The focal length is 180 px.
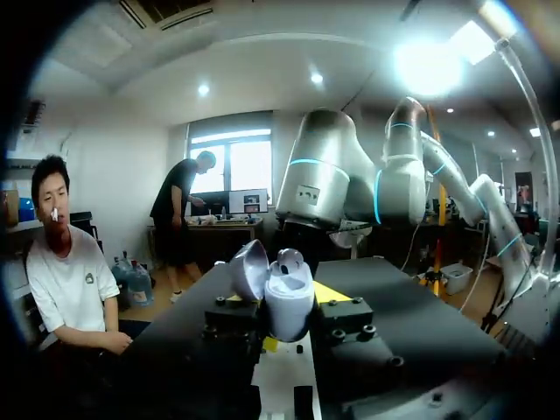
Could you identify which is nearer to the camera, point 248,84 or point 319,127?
point 319,127

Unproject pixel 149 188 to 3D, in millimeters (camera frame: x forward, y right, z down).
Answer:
(2255, -2165, -397)

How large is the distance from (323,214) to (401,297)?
346 mm

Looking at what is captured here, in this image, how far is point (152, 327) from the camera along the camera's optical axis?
25.3 centimetres

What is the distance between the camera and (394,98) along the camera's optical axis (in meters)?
2.193

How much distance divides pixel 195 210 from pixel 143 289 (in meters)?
1.454

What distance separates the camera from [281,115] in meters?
2.774

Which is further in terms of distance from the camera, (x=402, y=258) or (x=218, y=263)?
(x=402, y=258)

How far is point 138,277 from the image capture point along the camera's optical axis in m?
1.300

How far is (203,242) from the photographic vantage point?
2858mm

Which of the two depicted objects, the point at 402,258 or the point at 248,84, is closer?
the point at 402,258

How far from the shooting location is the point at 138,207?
202.6 cm

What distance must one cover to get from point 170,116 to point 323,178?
10.944ft

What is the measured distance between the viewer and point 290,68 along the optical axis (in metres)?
1.734

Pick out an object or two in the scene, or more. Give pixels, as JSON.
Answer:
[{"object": "case", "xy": [287, 293]}]

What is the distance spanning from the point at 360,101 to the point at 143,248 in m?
4.099

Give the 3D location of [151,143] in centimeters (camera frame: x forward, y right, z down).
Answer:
(220.5, -219.7, -114.4)

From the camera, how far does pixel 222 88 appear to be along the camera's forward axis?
1.988m
